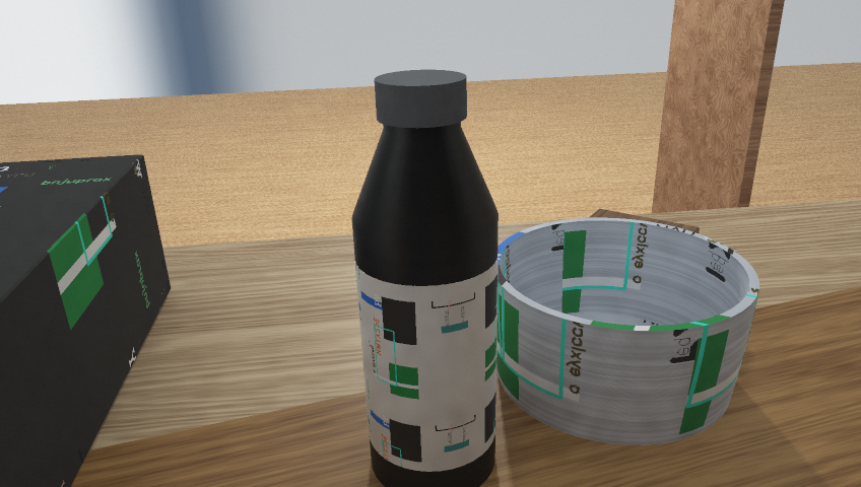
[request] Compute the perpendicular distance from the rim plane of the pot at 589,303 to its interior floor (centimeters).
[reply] 5.5
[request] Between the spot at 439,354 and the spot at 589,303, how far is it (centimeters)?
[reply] 17.1
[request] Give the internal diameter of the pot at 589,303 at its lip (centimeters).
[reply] 11.0
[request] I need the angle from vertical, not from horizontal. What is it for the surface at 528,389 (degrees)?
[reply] 5
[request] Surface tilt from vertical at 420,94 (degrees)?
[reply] 0
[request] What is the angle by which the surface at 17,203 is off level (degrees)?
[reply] 0
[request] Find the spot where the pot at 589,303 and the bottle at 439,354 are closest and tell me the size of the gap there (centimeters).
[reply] 2.1
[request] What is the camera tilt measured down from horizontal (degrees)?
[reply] 24
